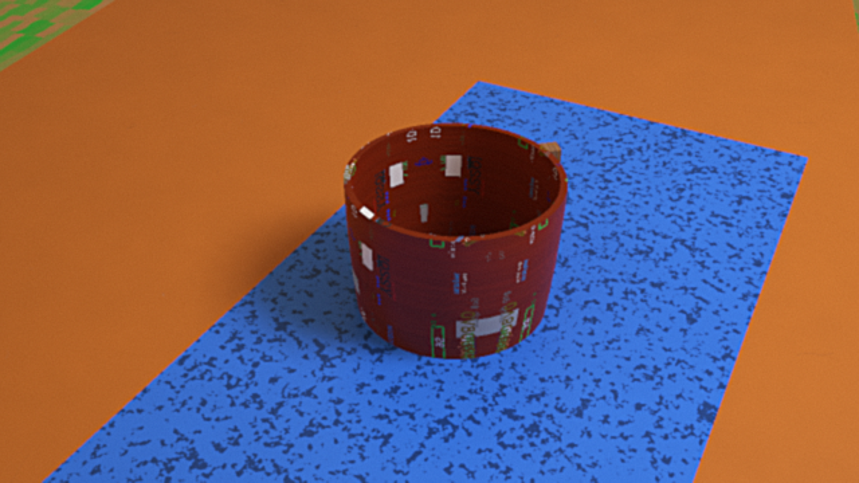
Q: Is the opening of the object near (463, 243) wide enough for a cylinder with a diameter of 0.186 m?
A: no
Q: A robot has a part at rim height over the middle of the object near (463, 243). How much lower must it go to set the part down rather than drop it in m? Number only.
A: 0.086
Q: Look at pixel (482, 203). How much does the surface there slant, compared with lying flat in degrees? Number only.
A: 86
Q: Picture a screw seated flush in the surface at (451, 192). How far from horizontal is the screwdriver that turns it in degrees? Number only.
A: 3
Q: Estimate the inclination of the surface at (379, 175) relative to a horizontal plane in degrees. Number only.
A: 88
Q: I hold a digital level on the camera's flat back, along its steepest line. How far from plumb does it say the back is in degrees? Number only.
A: 36
